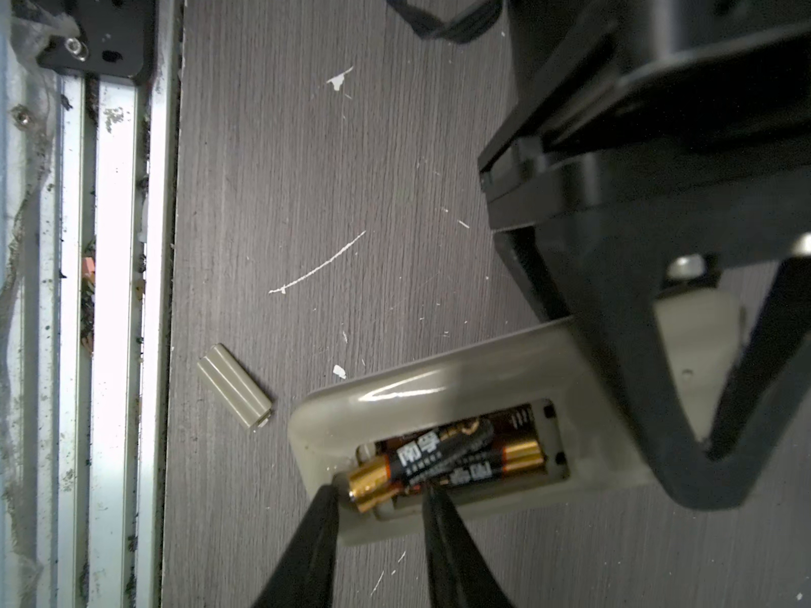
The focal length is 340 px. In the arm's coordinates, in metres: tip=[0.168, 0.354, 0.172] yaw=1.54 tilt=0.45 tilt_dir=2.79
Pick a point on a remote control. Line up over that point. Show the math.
Remote control: at (444, 383)
Where the gripper would land: (379, 501)
Offset right in the image ≈ 0.017 m
Offset up in the image ≈ 0.032 m
Image right, in the arm's axes = (cos(yaw), sin(yaw)) = (cos(1.54), sin(1.54)) = (0.031, 1.000)
Image up, in the arm's axes = (-sin(yaw), cos(yaw)) = (-1.000, 0.031)
Move = offset right · image right + offset up · image up = 0.017 · (0.031, 1.000) + 0.032 · (-1.000, 0.031) = (-0.031, 0.018) m
Target = tip + move = (0.168, 0.354) + (-0.031, 0.018) = (0.137, 0.372) m
Length of the move = √((-0.031)² + 0.018²) = 0.036 m
Lined up before the move (within 0.02 m)? 0.036 ≥ 0.02, so no
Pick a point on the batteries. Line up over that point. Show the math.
Batteries: at (424, 457)
Where the gripper would land: (379, 501)
Offset right in the image ≈ 0.012 m
Offset up in the image ≈ 0.012 m
Image right, in the arm's axes = (cos(yaw), sin(yaw)) = (cos(1.54), sin(1.54)) = (0.031, 1.000)
Image up, in the arm's axes = (-sin(yaw), cos(yaw)) = (-1.000, 0.031)
Move = offset right · image right + offset up · image up = 0.012 · (0.031, 1.000) + 0.012 · (-1.000, 0.031) = (-0.012, 0.012) m
Target = tip + move = (0.168, 0.354) + (-0.012, 0.012) = (0.156, 0.366) m
Length of the move = √((-0.012)² + 0.012²) = 0.017 m
Lined up before the move (within 0.02 m)? 0.017 < 0.02, so yes
